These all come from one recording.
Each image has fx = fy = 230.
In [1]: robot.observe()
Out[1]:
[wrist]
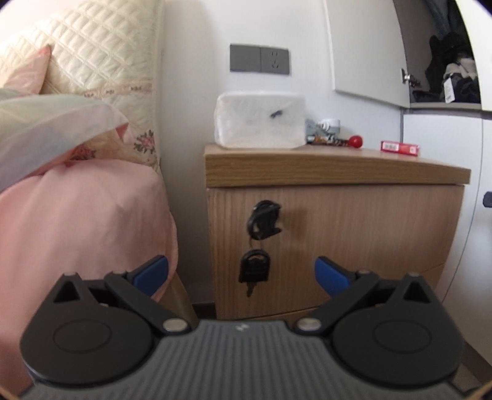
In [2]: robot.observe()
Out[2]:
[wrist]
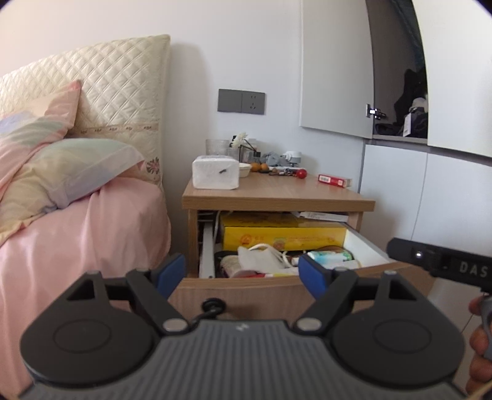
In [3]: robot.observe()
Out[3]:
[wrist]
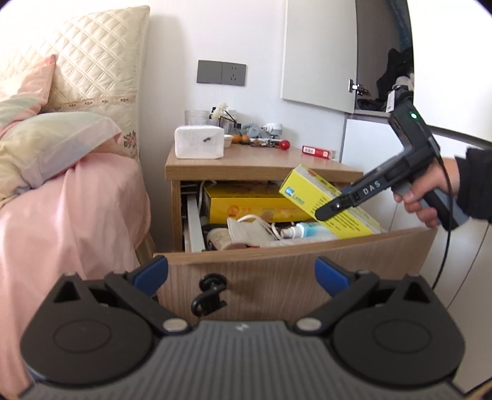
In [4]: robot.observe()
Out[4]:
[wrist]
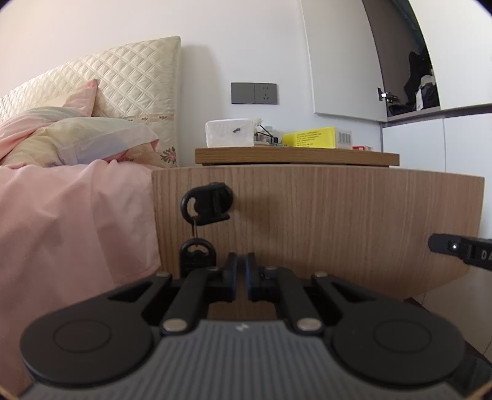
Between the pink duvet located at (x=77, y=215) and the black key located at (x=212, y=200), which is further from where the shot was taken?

The pink duvet.

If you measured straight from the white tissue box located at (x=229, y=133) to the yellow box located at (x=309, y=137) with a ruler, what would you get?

16.0 cm.

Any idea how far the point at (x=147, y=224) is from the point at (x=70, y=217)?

17.6 cm.

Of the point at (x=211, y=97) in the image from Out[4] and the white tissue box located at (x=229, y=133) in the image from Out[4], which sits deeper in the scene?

The point at (x=211, y=97) in the image from Out[4].

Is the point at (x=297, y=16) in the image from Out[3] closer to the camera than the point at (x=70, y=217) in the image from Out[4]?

Nope.

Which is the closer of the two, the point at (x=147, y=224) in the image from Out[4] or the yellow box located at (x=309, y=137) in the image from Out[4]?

The point at (x=147, y=224) in the image from Out[4].

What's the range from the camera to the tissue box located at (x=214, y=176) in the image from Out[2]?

43.7 cm.

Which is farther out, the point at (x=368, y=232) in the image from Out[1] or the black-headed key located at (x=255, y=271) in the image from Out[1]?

The point at (x=368, y=232) in the image from Out[1].

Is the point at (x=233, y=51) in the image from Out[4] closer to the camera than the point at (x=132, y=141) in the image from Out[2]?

Nope.

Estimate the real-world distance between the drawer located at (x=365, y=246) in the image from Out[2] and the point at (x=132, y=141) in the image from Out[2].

68.8 cm.

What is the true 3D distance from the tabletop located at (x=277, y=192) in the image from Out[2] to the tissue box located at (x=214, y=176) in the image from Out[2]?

12.7 cm.

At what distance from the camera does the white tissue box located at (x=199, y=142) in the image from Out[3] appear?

39.7 cm.

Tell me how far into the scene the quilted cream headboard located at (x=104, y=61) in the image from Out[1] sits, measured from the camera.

36.4 cm.

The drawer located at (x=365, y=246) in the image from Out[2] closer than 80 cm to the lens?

Yep.

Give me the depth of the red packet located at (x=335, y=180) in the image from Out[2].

58.7 cm.

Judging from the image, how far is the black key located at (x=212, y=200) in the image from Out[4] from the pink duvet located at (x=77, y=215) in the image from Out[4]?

14.0 cm.

